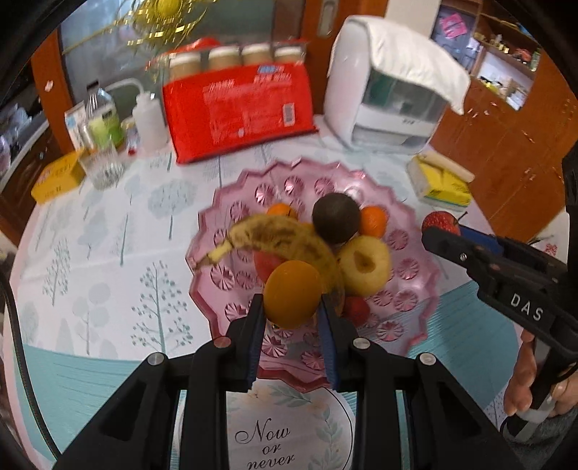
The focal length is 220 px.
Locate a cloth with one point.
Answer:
(410, 53)

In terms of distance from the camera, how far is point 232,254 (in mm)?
241

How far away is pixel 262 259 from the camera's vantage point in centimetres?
22.0

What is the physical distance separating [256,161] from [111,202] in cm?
28.4

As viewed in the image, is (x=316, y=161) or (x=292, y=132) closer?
(x=316, y=161)

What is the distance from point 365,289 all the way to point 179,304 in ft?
0.703

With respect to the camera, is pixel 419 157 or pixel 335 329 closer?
pixel 335 329

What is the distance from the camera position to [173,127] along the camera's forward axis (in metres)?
0.301

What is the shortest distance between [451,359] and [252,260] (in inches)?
12.45

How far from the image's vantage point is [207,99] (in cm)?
28.8

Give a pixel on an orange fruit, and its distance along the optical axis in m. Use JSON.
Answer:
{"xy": [293, 293], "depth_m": 0.104}

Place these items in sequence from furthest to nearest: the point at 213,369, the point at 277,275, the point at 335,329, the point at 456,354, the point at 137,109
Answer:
the point at 137,109, the point at 456,354, the point at 277,275, the point at 335,329, the point at 213,369

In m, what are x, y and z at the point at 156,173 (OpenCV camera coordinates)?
(-0.245, -0.134, 0.349)

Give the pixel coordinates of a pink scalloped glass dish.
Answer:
(231, 217)

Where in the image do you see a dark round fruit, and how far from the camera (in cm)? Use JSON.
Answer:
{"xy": [336, 218], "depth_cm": 23.2}

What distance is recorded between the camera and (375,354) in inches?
2.70

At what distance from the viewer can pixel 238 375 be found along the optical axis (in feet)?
0.213

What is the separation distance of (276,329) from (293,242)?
92mm

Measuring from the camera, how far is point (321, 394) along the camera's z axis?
20.2 cm

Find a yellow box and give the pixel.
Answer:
(58, 179)

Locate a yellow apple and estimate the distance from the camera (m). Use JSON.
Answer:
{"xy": [365, 266], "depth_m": 0.227}

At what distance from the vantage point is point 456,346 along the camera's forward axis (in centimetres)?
23.4

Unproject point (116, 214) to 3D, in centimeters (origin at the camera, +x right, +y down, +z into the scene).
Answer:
(-29.2, -5.1, 29.3)
